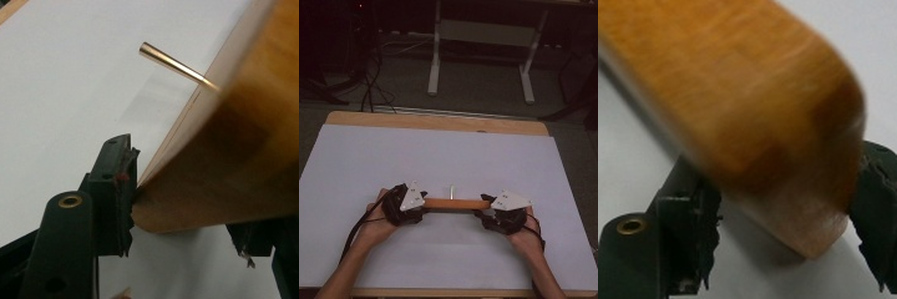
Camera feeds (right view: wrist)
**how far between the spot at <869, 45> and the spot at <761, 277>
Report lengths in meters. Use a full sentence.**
The Euclidean distance from the spot at <869, 45> to the spot at <761, 277> measures 0.202 meters.

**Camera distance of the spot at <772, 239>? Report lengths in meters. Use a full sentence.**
The camera is separated from the spot at <772, 239> by 0.147 meters.

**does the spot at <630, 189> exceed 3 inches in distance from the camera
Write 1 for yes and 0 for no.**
1

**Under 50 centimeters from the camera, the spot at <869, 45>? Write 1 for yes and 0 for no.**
1

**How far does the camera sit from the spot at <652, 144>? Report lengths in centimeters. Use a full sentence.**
The camera sees the spot at <652, 144> at a depth of 17.0 centimeters.

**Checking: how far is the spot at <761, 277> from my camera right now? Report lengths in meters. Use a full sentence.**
The depth of the spot at <761, 277> is 0.136 meters.

